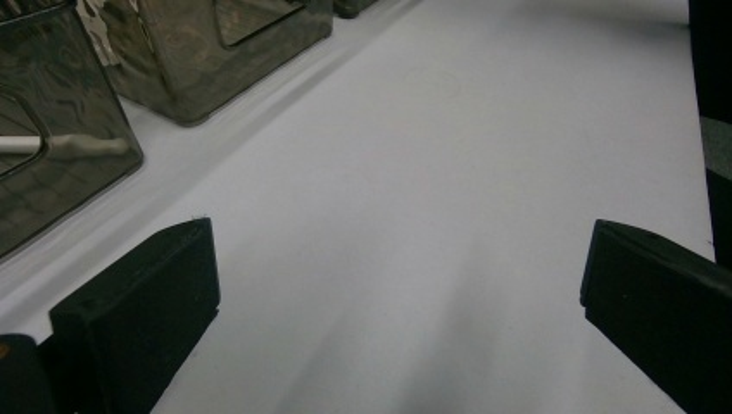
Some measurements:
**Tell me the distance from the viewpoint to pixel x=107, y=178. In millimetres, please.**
Approx. 173 millimetres.

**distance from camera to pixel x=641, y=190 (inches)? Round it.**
Approx. 8 inches.

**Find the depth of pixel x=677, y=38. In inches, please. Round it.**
Approx. 13 inches.

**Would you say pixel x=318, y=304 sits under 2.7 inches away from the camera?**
No.

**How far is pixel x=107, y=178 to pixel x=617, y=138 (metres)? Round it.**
Approx. 0.28 metres.

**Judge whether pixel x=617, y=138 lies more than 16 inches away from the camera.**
No.

